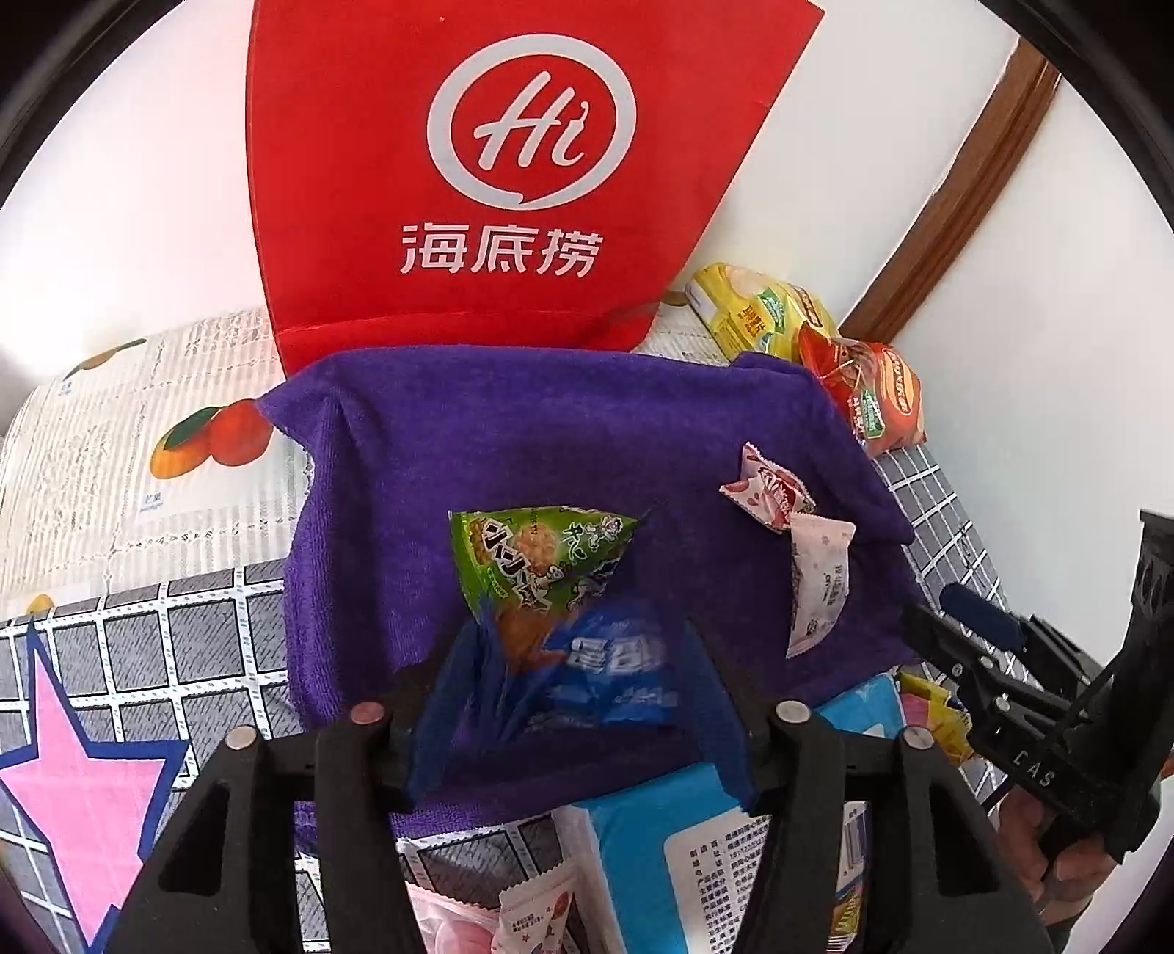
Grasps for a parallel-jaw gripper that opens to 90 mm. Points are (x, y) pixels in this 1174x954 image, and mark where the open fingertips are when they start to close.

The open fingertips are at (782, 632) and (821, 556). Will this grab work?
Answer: No

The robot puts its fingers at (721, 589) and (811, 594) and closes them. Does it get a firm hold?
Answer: No

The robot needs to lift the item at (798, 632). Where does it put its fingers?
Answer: [[766, 609], [847, 610]]

